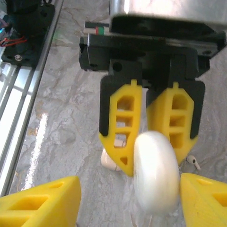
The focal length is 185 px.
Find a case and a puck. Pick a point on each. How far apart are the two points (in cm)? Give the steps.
Case: at (156, 182), depth ≈ 9.2 cm
Puck: at (155, 172), depth ≈ 9.3 cm
Gap across the image ≈ 0.5 cm
Depth gap = 9.3 − 9.2 = 0.1 cm
Straight-line distance = √(gap across the image² + depth gap²) = √(0.5² + 0.1²) = 0.5 cm
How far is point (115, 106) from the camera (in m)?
0.112
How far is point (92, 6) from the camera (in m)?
0.504
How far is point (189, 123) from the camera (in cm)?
12.0
